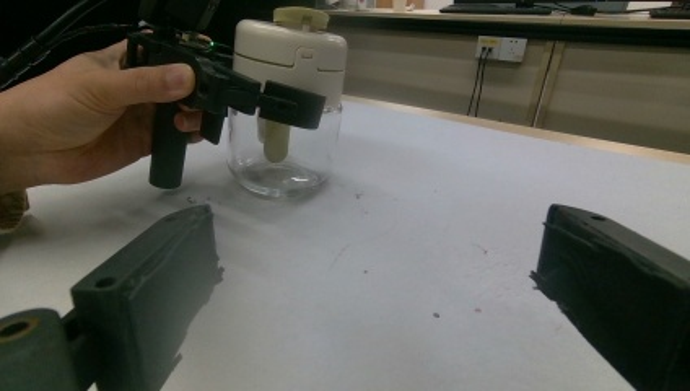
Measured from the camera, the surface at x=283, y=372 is 6.0 inches away.
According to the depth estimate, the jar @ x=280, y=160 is 10.1 inches from the camera.
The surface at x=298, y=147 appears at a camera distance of 10.0 inches.
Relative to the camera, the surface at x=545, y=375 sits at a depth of 5.9 inches.
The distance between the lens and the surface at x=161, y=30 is 8.6 inches.
